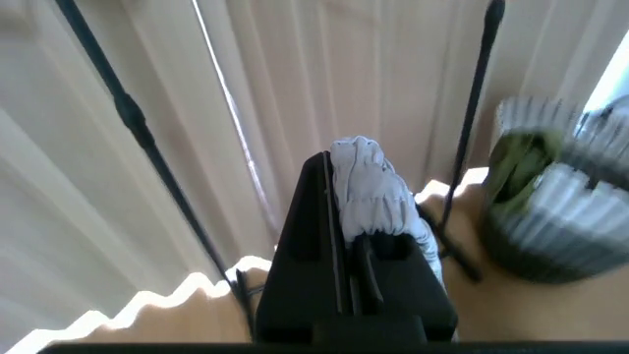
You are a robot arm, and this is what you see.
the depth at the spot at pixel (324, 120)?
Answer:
The camera is 0.886 metres from the spot at pixel (324, 120).
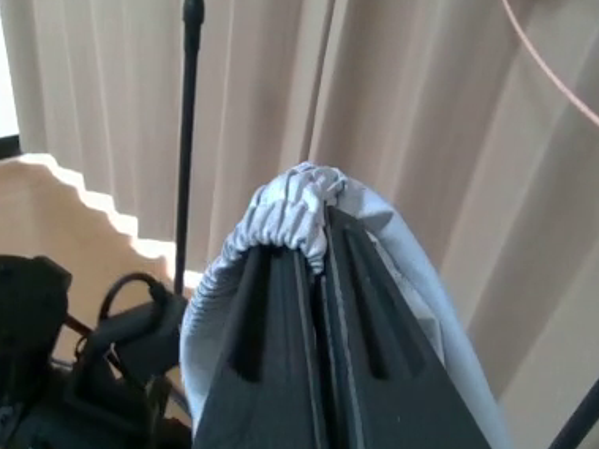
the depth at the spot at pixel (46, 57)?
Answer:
The camera is 1.332 metres from the spot at pixel (46, 57).
